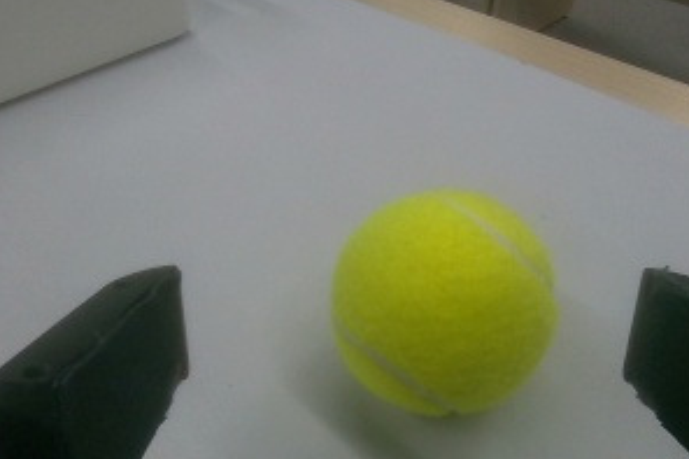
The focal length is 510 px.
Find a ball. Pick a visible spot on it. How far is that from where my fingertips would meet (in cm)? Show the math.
Where the fingertips would meet: at (397, 283), depth ≈ 11.2 cm
Ball: at (443, 299), depth ≈ 12.6 cm
Forward = object depth − fingertip depth = 12.6 − 11.2 = 1.4 cm
Right of the fingertips ≈ 1.2 cm
Down from the fingertips ≈ 0.5 cm
Total distance = √(forward² + right² + down²) = √(1.4² + 1.2² + 0.5²) = 1.9 cm
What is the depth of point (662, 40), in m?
1.91
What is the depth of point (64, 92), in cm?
29.6
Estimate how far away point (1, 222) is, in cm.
22.4
